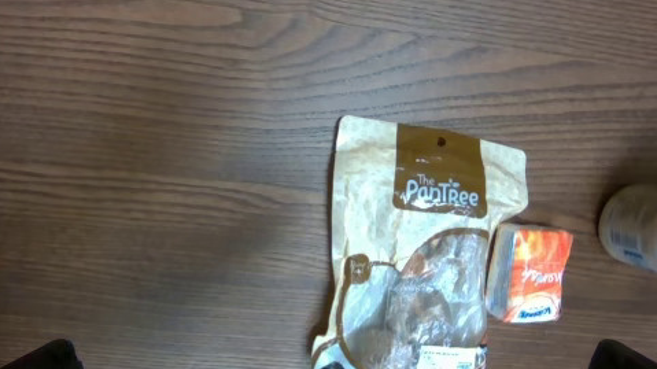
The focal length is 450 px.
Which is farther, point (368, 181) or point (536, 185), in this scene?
point (536, 185)

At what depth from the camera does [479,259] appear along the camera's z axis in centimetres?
33.5

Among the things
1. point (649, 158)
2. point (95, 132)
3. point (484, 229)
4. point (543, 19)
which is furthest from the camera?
point (649, 158)

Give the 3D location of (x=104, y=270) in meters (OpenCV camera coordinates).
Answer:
(-0.165, 0.064, 0.318)

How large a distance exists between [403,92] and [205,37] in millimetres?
151

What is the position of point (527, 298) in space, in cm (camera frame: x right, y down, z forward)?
(15.1, 8.7, 34.1)

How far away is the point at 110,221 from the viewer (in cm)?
31.6

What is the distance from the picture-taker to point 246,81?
1.064ft

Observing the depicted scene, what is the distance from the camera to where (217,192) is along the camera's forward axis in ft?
1.072

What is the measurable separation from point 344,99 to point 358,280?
0.135 metres

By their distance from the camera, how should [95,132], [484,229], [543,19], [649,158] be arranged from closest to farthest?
[95,132] → [484,229] → [543,19] → [649,158]

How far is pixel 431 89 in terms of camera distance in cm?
34.7

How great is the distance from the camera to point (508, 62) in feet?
1.166

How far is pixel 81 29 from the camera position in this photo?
30.4 centimetres

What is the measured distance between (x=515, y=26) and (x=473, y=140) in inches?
3.67

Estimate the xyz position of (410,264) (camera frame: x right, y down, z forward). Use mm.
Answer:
(61, 60, 333)

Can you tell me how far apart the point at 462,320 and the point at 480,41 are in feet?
0.697

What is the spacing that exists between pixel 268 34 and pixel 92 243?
198mm

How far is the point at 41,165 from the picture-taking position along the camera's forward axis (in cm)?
30.6

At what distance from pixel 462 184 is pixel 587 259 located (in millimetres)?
147

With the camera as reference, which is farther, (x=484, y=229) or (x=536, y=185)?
(x=536, y=185)

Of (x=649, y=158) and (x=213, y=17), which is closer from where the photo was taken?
(x=213, y=17)

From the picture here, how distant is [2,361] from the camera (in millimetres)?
312
